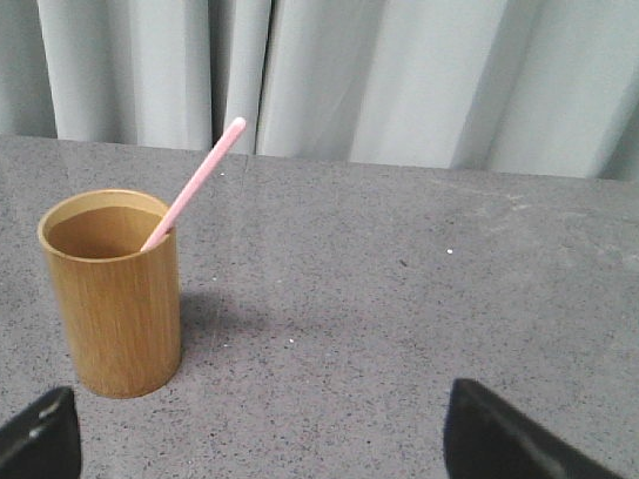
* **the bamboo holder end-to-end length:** 0.145 metres.
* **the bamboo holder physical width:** 0.076 metres.
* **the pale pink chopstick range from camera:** 0.301 metres.
